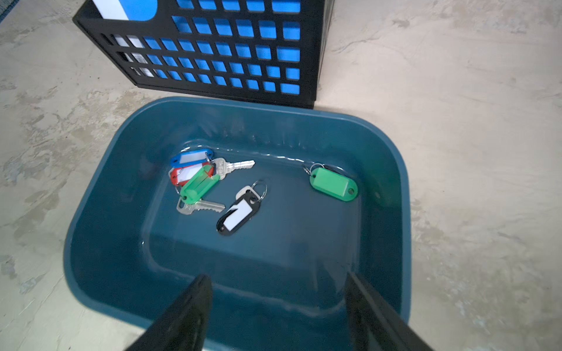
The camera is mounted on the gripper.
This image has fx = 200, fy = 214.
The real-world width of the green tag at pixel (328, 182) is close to 23 millimeters.
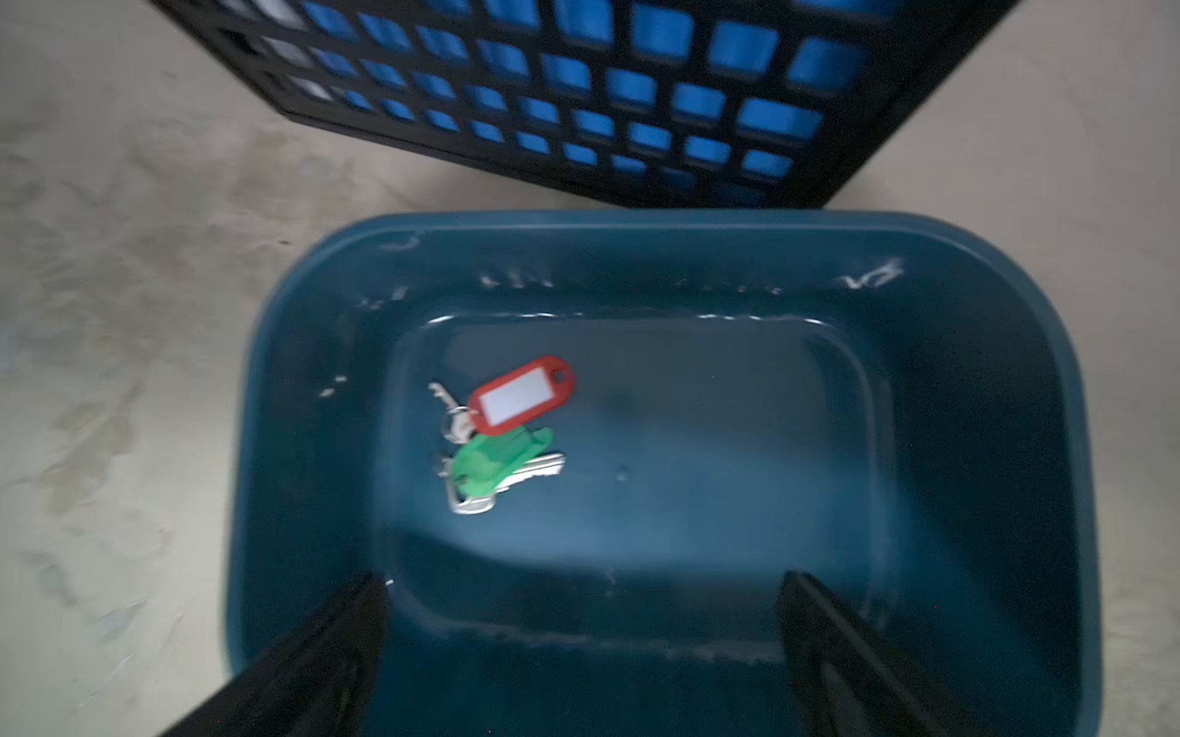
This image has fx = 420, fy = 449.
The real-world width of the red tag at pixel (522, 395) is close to 22 millimeters.
